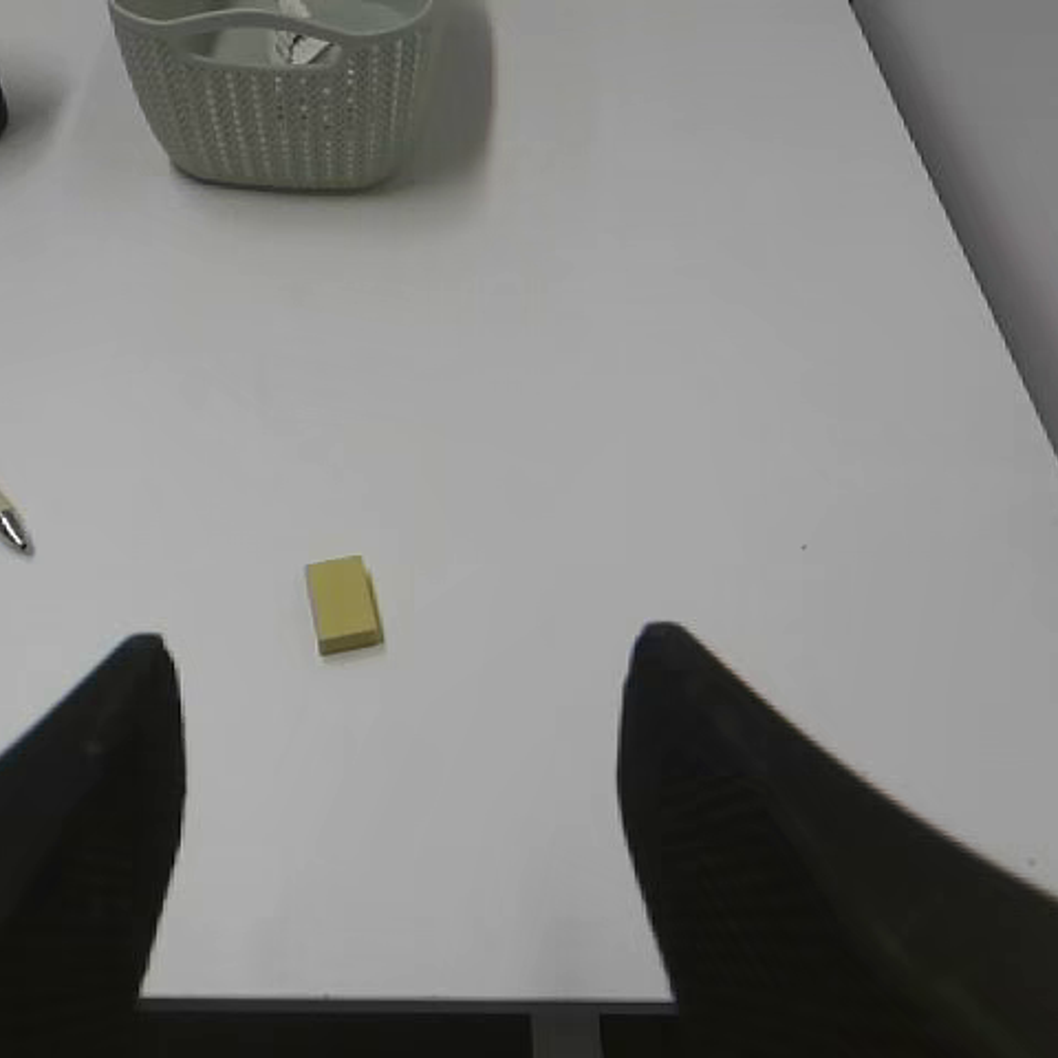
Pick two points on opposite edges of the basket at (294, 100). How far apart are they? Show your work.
Actual span: about 13.2 cm
Edges: (137, 96), (426, 96)
Span in pixels = 426 - 137 = 289 px
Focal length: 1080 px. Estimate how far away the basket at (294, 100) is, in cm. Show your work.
Depth = focal length * actual span / span in pixels = 1080 * 13.2 / 289 = 49.3 cm
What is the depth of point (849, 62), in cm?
60.1
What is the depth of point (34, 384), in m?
0.448
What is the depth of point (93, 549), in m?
0.399
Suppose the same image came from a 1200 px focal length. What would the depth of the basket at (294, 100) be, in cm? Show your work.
Depth = focal length * actual span / span in pixels = 1200 * 13.2 / 289 = 54.8 cm
